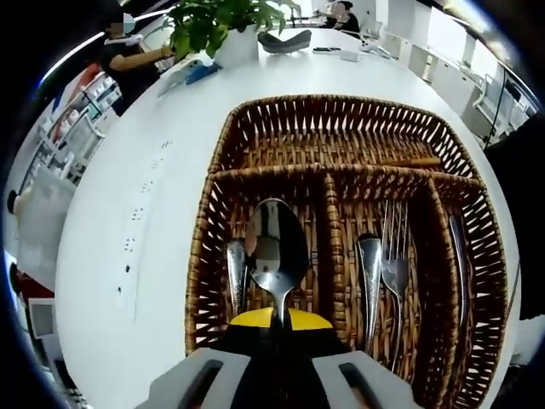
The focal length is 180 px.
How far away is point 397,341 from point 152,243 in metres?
0.26

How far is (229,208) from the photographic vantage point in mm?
144

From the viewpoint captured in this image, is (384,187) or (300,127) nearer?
(384,187)

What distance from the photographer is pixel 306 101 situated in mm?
151

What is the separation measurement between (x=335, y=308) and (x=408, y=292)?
7.4 cm

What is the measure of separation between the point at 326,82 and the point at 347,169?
0.879ft

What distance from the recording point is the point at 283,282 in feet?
0.33

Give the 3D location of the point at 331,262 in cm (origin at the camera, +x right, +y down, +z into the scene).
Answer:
(2.7, 2.3, 9.4)

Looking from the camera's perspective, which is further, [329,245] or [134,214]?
[134,214]

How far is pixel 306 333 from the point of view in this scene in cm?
7.2

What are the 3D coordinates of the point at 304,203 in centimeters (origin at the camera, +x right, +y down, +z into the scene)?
(1.8, -1.4, 14.4)

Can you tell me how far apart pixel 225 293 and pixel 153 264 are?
0.10 metres

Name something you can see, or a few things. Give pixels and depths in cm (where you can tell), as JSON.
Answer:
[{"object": "fork", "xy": [394, 265], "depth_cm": 11.8}, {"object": "spoon", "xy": [276, 248], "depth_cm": 10.4}, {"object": "knife", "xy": [458, 256]}, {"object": "potted plant", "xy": [223, 21]}, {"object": "brown wicker cutlery basket", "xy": [223, 141], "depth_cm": 13.4}]

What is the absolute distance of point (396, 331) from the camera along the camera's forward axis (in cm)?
9.7

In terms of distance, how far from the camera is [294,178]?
118 millimetres

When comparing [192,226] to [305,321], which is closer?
[305,321]

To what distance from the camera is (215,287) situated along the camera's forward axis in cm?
11.8

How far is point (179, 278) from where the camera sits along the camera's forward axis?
0.14 m
